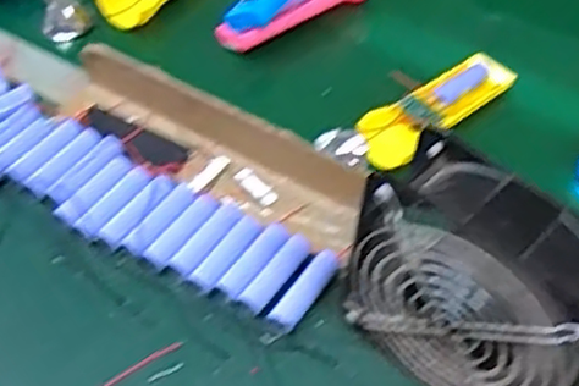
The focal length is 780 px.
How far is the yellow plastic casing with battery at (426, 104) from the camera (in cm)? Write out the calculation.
Edge pixels: (366, 155), (515, 73)
True span ≈ 14.0 cm
Span in the image = √((515 − 366)² + (155 − 73)²) = 170 px
Distance from the camera = focal length × true span / span in the image = 780 × 14.0 / 170 = 64.2 cm
